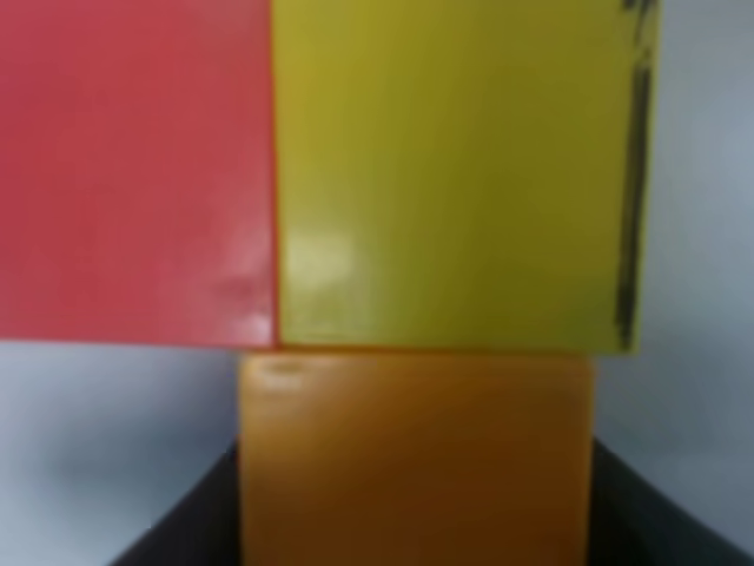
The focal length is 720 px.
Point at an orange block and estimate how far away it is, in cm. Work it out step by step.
Position in the image: (415, 454)
Opposite edges: (239, 458), (590, 458)
Apparent size = 590 - 239 = 351 px
Actual size ~ 4.0 cm
Depth = focal length * actual size / apparent size = 720 * 4.0 / 351 = 8.2 cm
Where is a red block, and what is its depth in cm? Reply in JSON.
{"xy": [137, 164], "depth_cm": 7.1}
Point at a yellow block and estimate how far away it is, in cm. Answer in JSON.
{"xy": [454, 171], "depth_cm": 7.2}
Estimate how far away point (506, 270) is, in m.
0.07
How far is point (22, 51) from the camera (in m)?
0.07
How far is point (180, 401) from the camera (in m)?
0.12
